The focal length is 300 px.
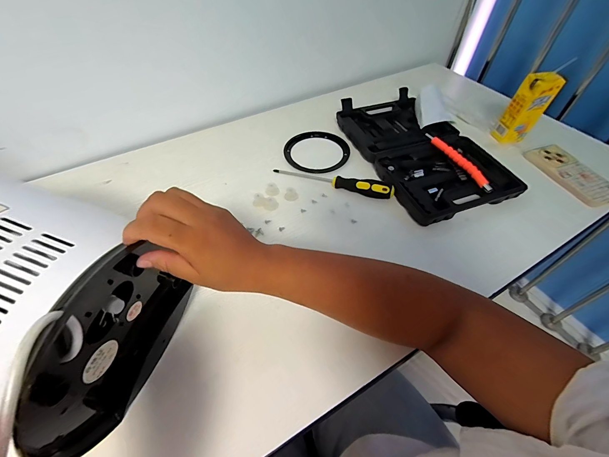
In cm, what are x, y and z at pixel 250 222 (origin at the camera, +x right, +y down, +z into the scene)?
(-9.0, -1.0, 49.0)

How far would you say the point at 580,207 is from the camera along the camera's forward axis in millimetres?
547

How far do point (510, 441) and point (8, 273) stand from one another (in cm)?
40.2

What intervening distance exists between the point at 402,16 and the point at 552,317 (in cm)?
119.6

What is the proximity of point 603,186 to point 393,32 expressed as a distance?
2.941 feet

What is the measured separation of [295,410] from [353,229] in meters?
0.273

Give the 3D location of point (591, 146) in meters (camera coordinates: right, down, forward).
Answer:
(0.648, -0.186, 0.669)

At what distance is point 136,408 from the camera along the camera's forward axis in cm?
32.8

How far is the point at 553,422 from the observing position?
21.1cm

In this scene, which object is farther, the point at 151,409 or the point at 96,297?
the point at 151,409

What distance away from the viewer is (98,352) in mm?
264

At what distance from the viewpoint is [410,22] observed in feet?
3.425

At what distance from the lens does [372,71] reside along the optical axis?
4.050 ft

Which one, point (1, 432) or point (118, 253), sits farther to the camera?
point (118, 253)

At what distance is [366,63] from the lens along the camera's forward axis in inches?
49.30

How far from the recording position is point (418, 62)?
1076 millimetres

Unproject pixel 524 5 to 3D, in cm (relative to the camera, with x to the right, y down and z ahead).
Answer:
(54.5, -55.3, 73.4)

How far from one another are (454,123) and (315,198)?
41.5cm

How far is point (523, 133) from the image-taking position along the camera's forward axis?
648 mm

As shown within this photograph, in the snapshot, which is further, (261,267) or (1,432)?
(261,267)

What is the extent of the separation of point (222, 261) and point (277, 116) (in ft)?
2.082

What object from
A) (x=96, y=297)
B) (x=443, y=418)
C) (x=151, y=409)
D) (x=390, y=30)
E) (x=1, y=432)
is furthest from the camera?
(x=390, y=30)

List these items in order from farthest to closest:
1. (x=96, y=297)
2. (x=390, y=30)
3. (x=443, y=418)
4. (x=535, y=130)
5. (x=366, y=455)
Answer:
(x=390, y=30) → (x=535, y=130) → (x=443, y=418) → (x=366, y=455) → (x=96, y=297)
